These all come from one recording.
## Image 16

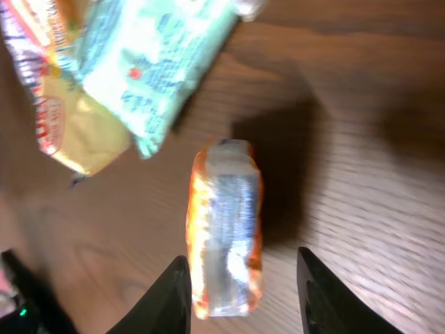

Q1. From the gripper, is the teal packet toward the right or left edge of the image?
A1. left

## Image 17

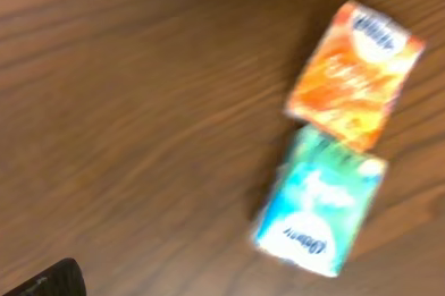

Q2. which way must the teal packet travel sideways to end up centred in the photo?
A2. left

